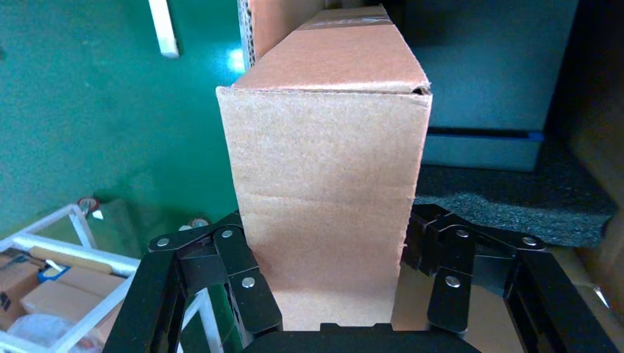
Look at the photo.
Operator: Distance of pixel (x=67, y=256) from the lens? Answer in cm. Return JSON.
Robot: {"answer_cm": 123.9}
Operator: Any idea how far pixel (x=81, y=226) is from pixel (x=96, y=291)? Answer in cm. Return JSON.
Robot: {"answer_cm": 72.3}
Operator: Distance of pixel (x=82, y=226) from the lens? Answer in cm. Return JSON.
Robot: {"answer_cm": 166.8}
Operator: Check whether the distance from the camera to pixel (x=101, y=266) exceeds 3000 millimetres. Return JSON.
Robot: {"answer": false}
